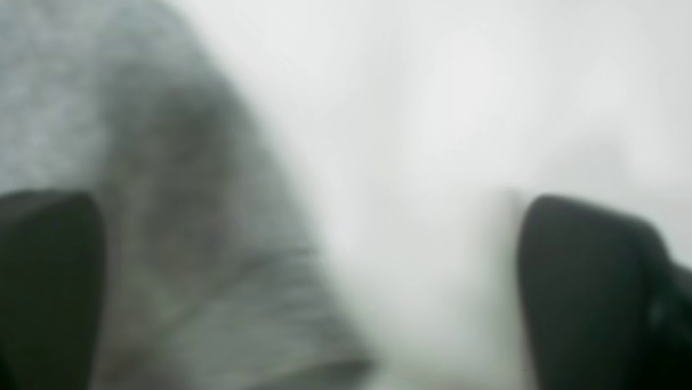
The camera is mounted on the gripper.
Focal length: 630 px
Q1. How far off is pixel (362, 146) from whoever took this picture?
1. 0.182 m
2. 0.092 m
3. 0.130 m
4. 0.066 m
A1. 3.

Q2. Compute the depth of pixel (312, 22) in camera coordinates.
1. 0.034 m
2. 0.069 m
3. 0.140 m
4. 0.284 m
A2. 3.

Q3. Give the depth of pixel (328, 88) relative to the camera.
1. 0.036 m
2. 0.261 m
3. 0.070 m
4. 0.135 m
A3. 4.

Q4. Let me know the depth of pixel (489, 198).
1. 0.084 m
2. 0.058 m
3. 0.122 m
A4. 3.

Q5. What's the depth to pixel (361, 71)?
1. 0.089 m
2. 0.204 m
3. 0.134 m
4. 0.308 m
A5. 3.

Q6. how far is it pixel (312, 22) to pixel (361, 71)
Answer in meters.
A6. 0.016 m

Q7. What distance separates pixel (642, 48) from the camera?
1. 0.082 m
2. 0.122 m
A7. 2.

